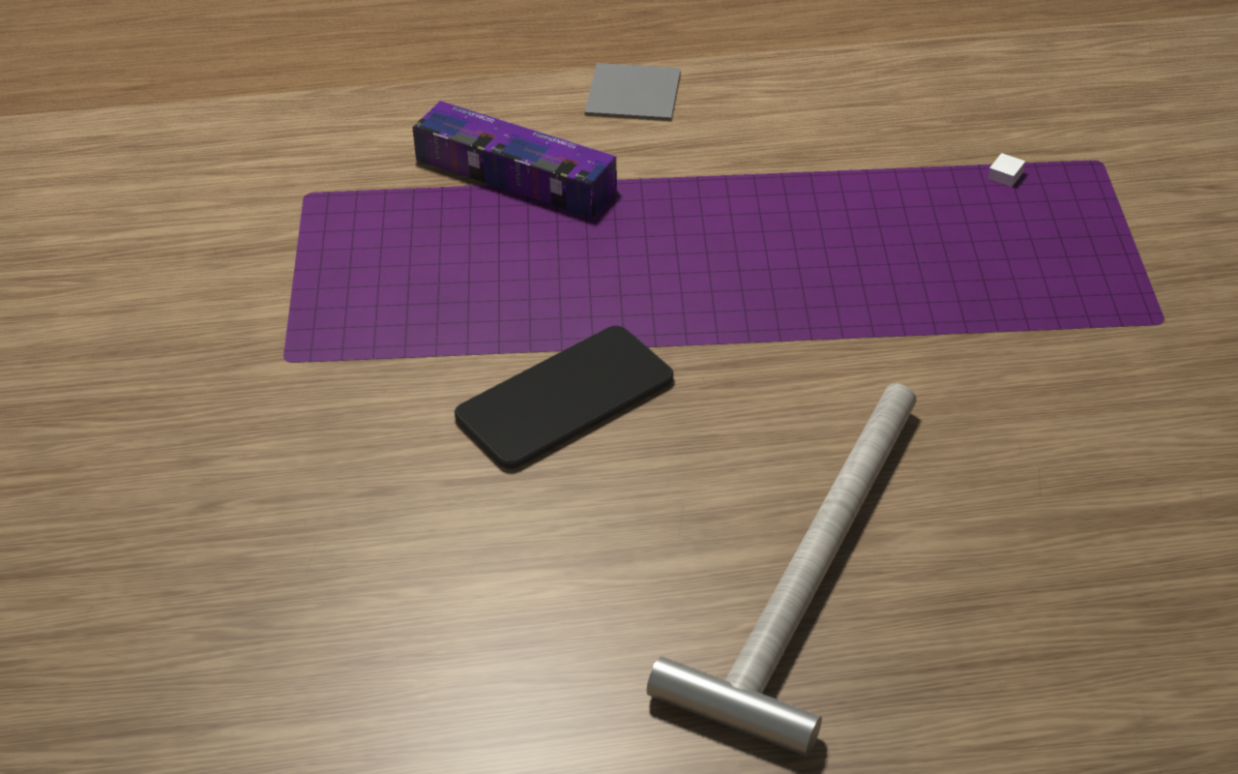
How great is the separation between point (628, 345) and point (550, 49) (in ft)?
5.937

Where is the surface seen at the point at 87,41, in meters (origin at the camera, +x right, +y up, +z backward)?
(-0.921, 0.599, -3.185)

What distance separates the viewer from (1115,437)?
53.31 inches

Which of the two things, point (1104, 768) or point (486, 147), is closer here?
point (1104, 768)

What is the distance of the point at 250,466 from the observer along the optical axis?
1.347m

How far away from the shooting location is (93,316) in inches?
57.86

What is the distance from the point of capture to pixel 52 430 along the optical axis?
1378 millimetres

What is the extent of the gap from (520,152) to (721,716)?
587mm

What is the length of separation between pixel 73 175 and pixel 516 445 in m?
0.529

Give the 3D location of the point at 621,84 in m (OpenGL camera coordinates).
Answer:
(0.002, 0.277, -1.684)

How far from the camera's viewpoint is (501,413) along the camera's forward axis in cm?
137.0

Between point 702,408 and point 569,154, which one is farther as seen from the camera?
point 569,154

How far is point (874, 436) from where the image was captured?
132.3 centimetres

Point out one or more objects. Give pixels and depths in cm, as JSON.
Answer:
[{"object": "box", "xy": [515, 159], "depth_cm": 155.0}, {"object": "tile", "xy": [633, 92], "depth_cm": 167.5}]

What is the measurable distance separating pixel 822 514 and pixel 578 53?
198.4 cm

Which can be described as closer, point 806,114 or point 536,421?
point 536,421

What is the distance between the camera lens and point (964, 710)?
1.180 meters

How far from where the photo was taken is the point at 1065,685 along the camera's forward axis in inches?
46.97
